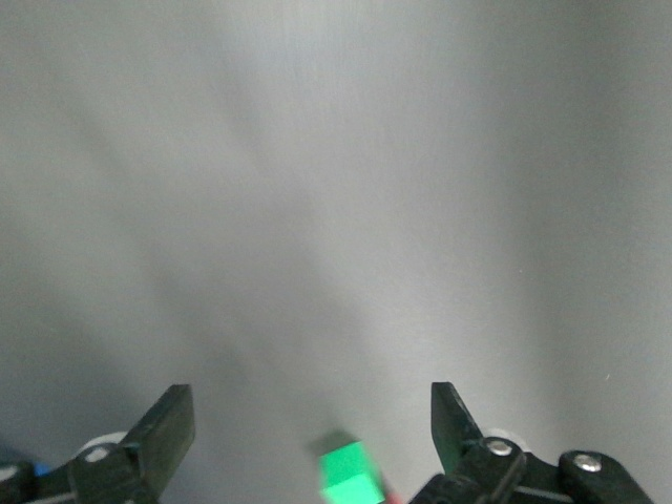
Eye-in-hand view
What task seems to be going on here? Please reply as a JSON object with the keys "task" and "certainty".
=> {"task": "possibly picking up or moving small coloured blocks", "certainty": "low"}
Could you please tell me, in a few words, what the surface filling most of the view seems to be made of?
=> Brushed metal, by the look of it
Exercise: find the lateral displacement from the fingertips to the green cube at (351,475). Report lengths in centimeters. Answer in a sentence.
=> I need to move sideways to line up with the green cube at (351,475), and the move is 2.0 cm to the right.
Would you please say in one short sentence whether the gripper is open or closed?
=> The gripper is open, with its two fingers spread apart.
